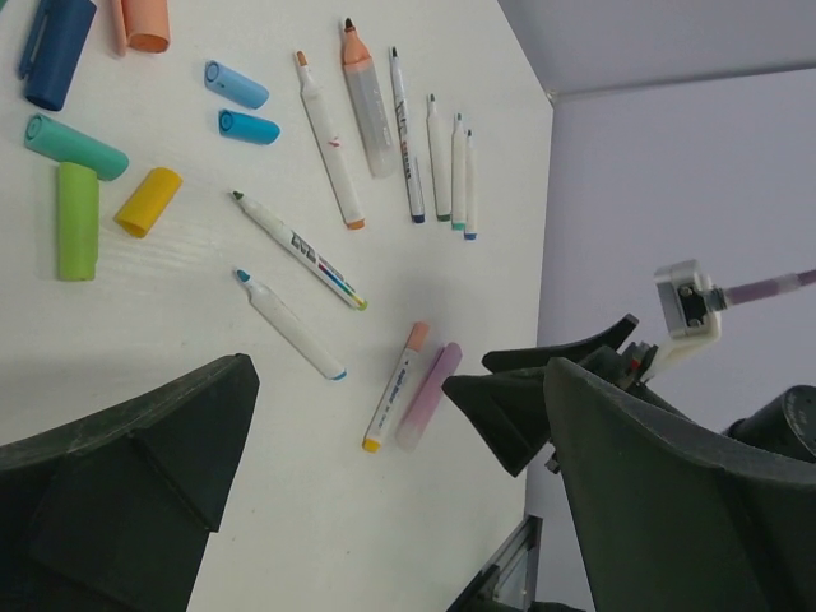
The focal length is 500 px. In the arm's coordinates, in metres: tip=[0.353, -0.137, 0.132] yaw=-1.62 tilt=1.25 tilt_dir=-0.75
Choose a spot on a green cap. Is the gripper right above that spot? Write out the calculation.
Green cap: pixel (78, 204)
Spot straight below the gripper: (133, 336)
Offset right in the image ≈ -0.025 m
Offset up in the image ≈ 0.052 m
Image right, in the arm's axes = (cos(yaw), sin(yaw)) = (cos(-1.62), sin(-1.62)) = (-0.049, -0.999)
Image up, in the arm's axes = (-sin(yaw), cos(yaw)) = (0.999, -0.049)
Move = offset right · image right + offset up · image up = -0.025 · (-0.049, -0.999) + 0.052 · (0.999, -0.049) = (0.053, 0.022) m
Goal = tip + move = (0.353, -0.137) + (0.053, 0.022) = (0.406, -0.115) m
Length of the move = √(0.053² + 0.022²) = 0.057 m
Lined up (within 0.02 m)? 0.057 ≥ 0.02, so no
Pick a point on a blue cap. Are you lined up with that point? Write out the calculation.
Blue cap: pixel (222, 79)
Spot straight below the gripper: (133, 336)
Offset right in the image ≈ 0.041 m
Offset up in the image ≈ 0.117 m
Image right, in the arm's axes = (cos(yaw), sin(yaw)) = (cos(-1.62), sin(-1.62)) = (-0.049, -0.999)
Image up, in the arm's axes = (-sin(yaw), cos(yaw)) = (0.999, -0.049)
Move = offset right · image right + offset up · image up = 0.041 · (-0.049, -0.999) + 0.117 · (0.999, -0.049) = (0.115, -0.047) m
Goal = tip + move = (0.353, -0.137) + (0.115, -0.047) = (0.468, -0.184) m
Length of the move = √(0.115² + (-0.047)²) = 0.124 m
Lined up (within 0.02 m)? 0.124 ≥ 0.02, so no
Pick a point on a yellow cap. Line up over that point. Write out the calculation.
Yellow cap: pixel (157, 190)
Spot straight below the gripper: (133, 336)
Offset right in the image ≈ 0.007 m
Offset up in the image ≈ 0.061 m
Image right, in the arm's axes = (cos(yaw), sin(yaw)) = (cos(-1.62), sin(-1.62)) = (-0.049, -0.999)
Image up, in the arm's axes = (-sin(yaw), cos(yaw)) = (0.999, -0.049)
Move = offset right · image right + offset up · image up = 0.007 · (-0.049, -0.999) + 0.061 · (0.999, -0.049) = (0.061, -0.010) m
Goal = tip + move = (0.353, -0.137) + (0.061, -0.010) = (0.414, -0.147) m
Length of the move = √(0.061² + (-0.010)²) = 0.062 m
Lined up before the move (within 0.02 m)? 0.062 ≥ 0.02, so no
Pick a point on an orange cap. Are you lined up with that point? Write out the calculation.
Orange cap: pixel (143, 35)
Spot straight below the gripper: (133, 336)
Offset right in the image ≈ -0.005 m
Offset up in the image ≈ 0.117 m
Image right, in the arm's axes = (cos(yaw), sin(yaw)) = (cos(-1.62), sin(-1.62)) = (-0.049, -0.999)
Image up, in the arm's axes = (-sin(yaw), cos(yaw)) = (0.999, -0.049)
Move = offset right · image right + offset up · image up = -0.005 · (-0.049, -0.999) + 0.117 · (0.999, -0.049) = (0.117, -0.001) m
Goal = tip + move = (0.353, -0.137) + (0.117, -0.001) = (0.470, -0.138) m
Length of the move = √(0.117² + (-0.001)²) = 0.117 m
Lined up (within 0.02 m)? 0.117 ≥ 0.02, so no
